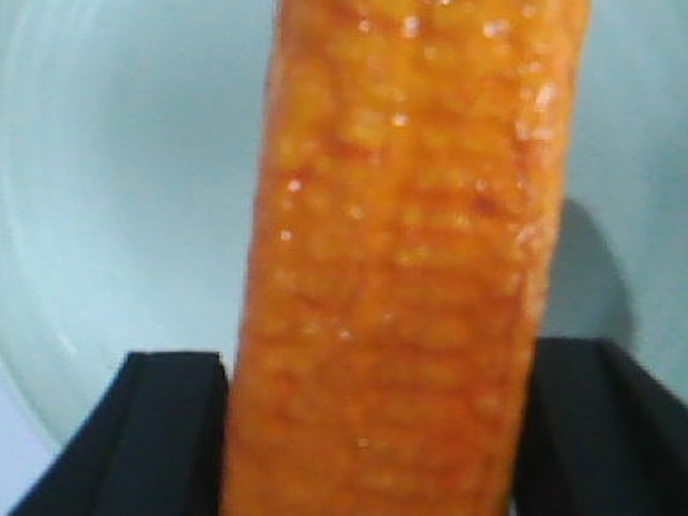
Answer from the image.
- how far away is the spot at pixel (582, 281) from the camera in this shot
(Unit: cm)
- 19.3 centimetres.
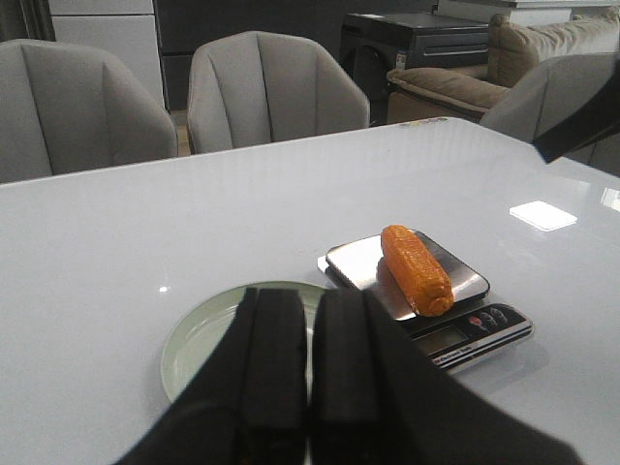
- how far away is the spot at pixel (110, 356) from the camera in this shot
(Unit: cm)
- 44.9 centimetres.
